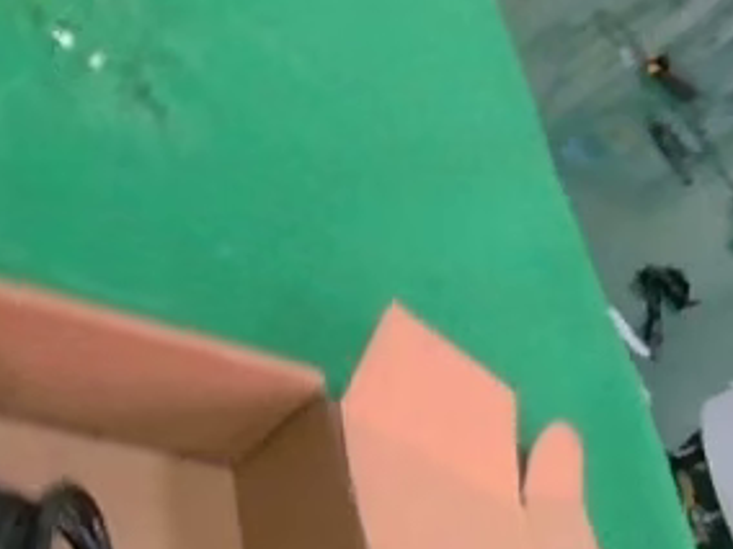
[request] Find the depth of point (566, 442). (in centimeters)
[reply] 52.3 cm
[request] Point (662, 238): less than 500 cm from camera? Yes or no?
[reply] Yes
[request] What distance is point (538, 452) from the camera at in centimeters?
[reply] 50.2 cm
